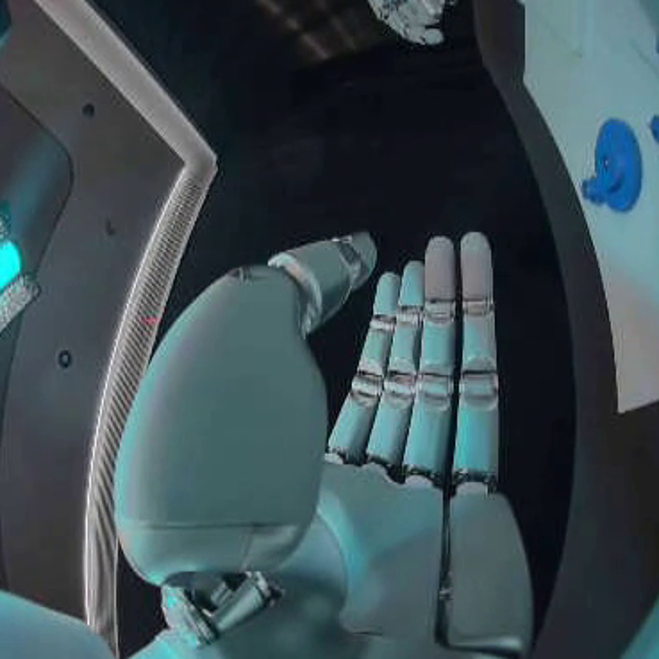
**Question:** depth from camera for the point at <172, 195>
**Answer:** About 47.9 inches

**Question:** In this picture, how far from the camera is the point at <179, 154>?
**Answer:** About 48.6 inches

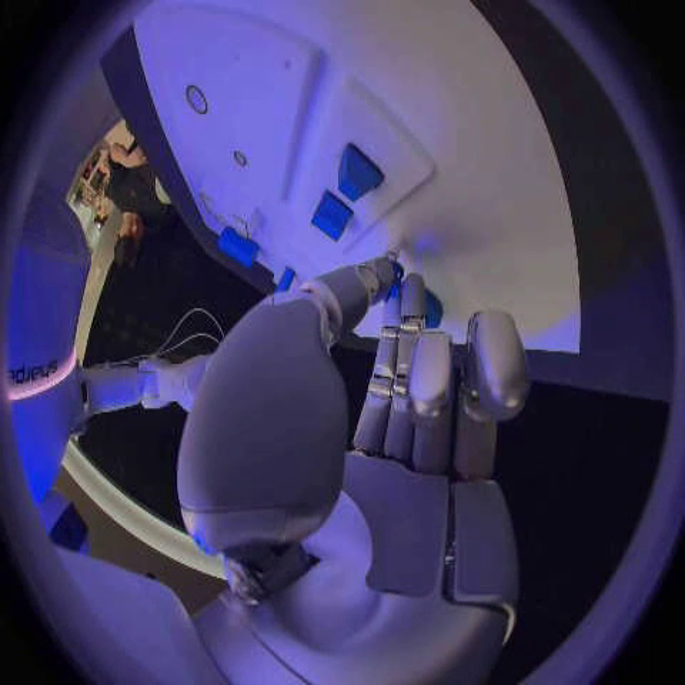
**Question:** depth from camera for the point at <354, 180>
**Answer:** About 3.1 inches

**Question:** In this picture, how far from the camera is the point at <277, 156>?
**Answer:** About 3.9 inches

